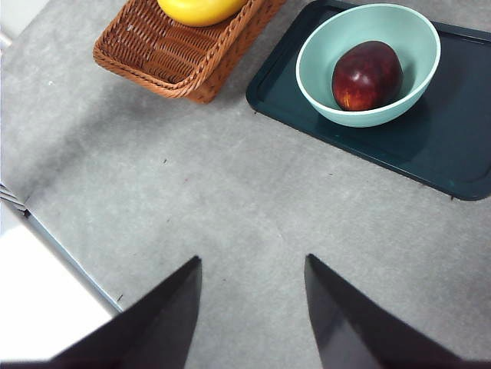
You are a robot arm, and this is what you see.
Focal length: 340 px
Question: What's the move from fingertips to the teal bowl at pixel (x=397, y=26), per gripper axis in cm? Roughly is fine.
Answer: right 14 cm; up 9 cm; forward 25 cm

Question: What's the move from fingertips to the basket at pixel (x=174, y=59), per gripper axis in cm? Roughly is fine.
Answer: left 10 cm; up 6 cm; forward 39 cm

Question: From the tips of the fingers, how far is it to the tray at pixel (x=437, y=144) in cm? Roughly is fine.
Answer: 26 cm

